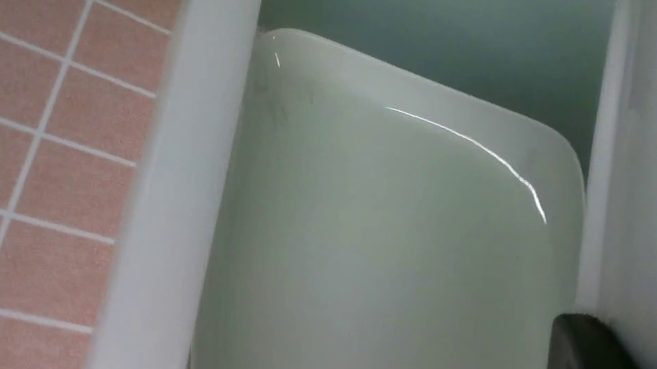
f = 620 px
* **point x=410, y=256 depth:** 29.8 centimeters
* **point x=387, y=339 or point x=539, y=225 in front:** Point x=387, y=339
* **range to point x=440, y=285:** 30.3 centimeters
* **3D dist point x=539, y=225 to point x=1, y=143:** 28.2 centimeters
* **range to point x=333, y=55:** 30.3 centimeters
